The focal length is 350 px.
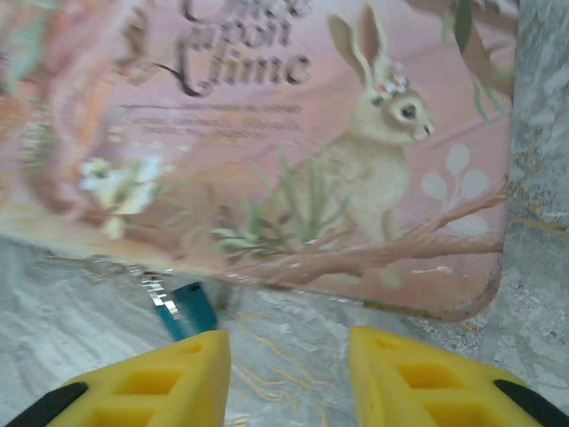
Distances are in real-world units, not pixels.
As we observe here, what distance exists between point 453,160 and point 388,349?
5.3 cm

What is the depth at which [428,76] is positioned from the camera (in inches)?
4.03

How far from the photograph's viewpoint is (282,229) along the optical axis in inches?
4.08

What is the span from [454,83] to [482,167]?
0.088 feet

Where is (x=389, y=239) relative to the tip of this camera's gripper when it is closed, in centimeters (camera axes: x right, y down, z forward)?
(2.7, -2.8, 0.0)

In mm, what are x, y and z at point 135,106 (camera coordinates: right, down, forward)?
(-59, -42, 134)

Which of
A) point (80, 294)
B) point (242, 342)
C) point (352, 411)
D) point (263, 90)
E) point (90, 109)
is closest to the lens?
point (263, 90)

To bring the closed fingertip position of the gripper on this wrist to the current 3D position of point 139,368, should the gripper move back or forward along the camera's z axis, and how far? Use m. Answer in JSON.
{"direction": "back", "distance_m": 0.022}

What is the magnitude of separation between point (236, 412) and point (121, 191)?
0.125m

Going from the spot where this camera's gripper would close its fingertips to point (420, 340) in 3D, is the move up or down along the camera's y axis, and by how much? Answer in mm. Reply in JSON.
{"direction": "down", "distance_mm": 24}

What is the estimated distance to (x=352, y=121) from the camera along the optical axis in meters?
0.106

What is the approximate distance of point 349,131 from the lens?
10.5 cm

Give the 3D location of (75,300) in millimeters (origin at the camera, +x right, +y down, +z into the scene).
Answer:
(-135, 56, 220)

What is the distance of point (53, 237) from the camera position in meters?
0.129

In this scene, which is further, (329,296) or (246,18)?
(246,18)

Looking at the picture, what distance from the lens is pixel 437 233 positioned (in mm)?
91

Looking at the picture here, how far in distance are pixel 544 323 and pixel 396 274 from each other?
10.9cm

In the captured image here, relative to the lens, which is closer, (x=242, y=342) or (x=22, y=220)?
(x=22, y=220)

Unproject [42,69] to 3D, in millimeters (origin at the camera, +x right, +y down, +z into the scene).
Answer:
(-110, -65, 155)

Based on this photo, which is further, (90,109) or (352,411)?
(352,411)

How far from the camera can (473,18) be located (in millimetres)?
103

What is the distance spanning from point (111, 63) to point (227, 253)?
0.329 ft

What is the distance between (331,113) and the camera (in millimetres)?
109

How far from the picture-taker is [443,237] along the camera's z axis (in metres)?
0.090

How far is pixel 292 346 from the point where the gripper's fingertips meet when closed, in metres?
0.090

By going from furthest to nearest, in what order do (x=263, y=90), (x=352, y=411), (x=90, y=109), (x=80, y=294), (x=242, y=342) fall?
(x=80, y=294) > (x=242, y=342) > (x=352, y=411) > (x=90, y=109) > (x=263, y=90)

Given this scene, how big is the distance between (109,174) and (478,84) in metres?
0.127
